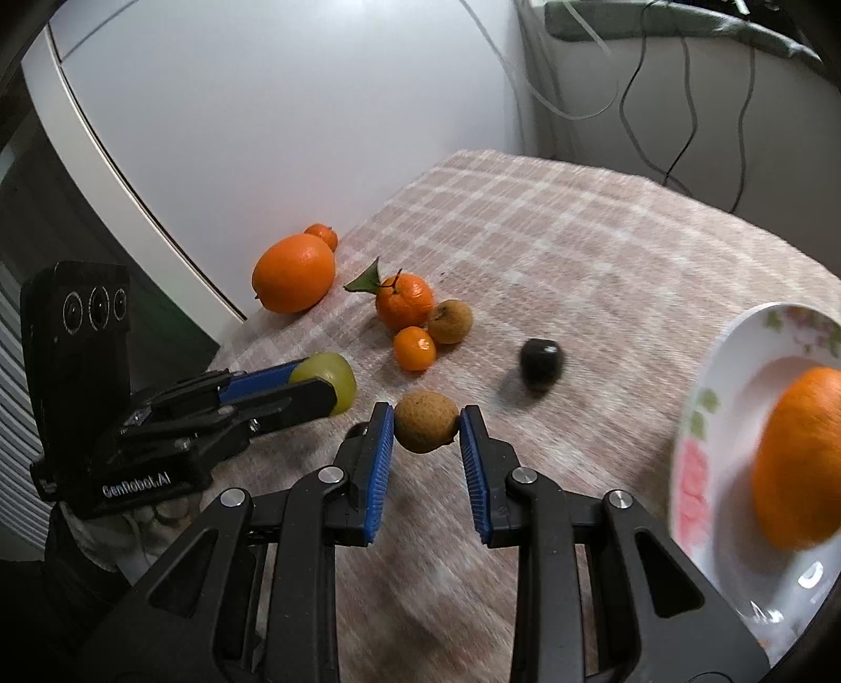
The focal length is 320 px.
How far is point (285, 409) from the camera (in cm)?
12.2
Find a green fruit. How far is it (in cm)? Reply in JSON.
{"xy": [328, 366], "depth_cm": 14.6}
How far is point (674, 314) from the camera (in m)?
0.147
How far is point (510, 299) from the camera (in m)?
0.200
